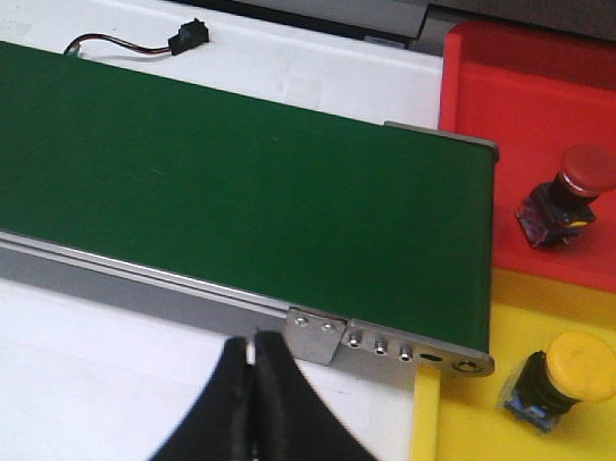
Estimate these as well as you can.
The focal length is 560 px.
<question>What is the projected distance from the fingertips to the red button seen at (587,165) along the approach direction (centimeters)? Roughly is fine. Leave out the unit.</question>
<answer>26</answer>
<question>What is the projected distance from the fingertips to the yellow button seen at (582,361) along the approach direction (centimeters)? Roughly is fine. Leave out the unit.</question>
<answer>15</answer>
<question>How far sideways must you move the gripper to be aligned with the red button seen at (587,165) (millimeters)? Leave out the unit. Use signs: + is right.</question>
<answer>212</answer>
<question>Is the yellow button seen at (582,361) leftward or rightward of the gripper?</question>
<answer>right</answer>
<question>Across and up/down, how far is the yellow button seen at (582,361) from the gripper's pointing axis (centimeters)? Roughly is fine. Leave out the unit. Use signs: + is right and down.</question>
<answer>[17, 10]</answer>
